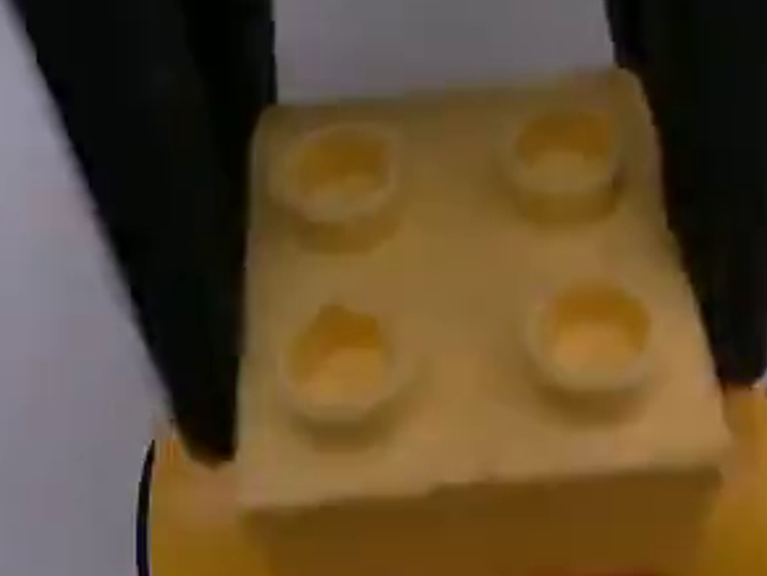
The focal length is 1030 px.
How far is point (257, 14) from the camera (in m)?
0.095
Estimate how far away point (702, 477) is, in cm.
6.9
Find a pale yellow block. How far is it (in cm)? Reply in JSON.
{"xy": [482, 483], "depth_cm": 6.8}
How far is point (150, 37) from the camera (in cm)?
6.4
